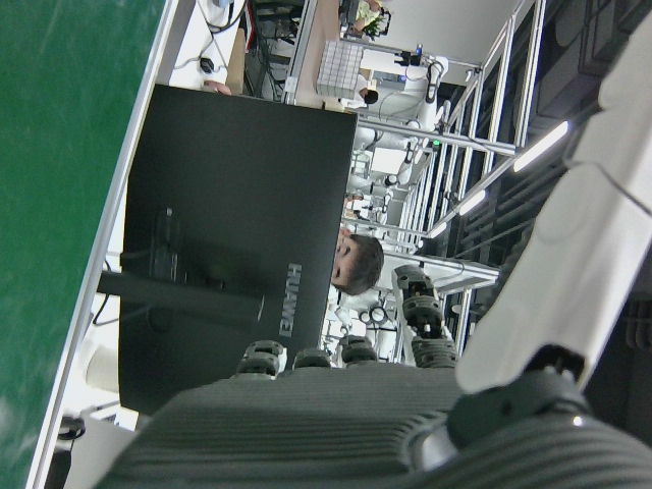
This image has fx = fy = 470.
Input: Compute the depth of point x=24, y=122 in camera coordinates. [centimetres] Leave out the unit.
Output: 21.7
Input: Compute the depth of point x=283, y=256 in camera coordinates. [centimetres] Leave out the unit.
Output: 66.7
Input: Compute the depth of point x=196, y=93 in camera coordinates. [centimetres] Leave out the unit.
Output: 65.4
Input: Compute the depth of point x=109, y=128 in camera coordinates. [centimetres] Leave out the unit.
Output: 28.5
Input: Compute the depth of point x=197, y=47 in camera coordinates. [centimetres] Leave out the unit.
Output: 93.6
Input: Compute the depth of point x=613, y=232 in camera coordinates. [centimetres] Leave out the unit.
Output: 6.9
